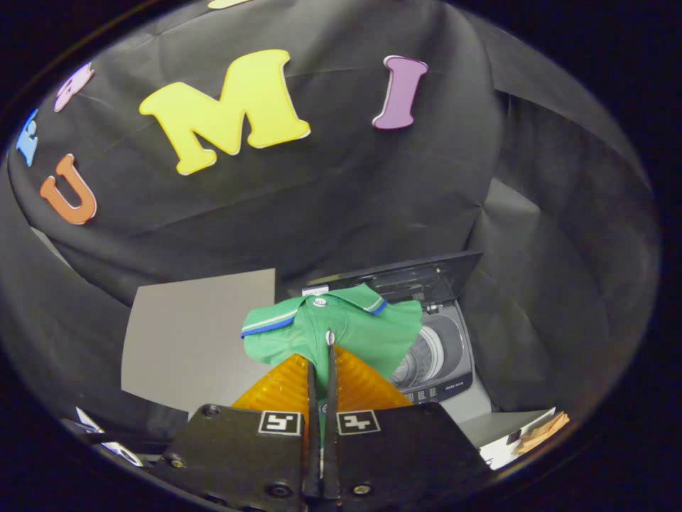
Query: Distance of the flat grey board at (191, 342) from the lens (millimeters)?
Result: I'd say 292 mm.
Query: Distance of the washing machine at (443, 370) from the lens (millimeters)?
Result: I'd say 468 mm.
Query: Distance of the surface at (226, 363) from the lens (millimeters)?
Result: I'd say 275 mm.
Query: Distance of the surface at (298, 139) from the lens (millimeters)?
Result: I'd say 488 mm.
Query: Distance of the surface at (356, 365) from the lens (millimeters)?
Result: I'd say 114 mm.
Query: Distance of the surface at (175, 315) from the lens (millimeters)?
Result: I'd say 322 mm.
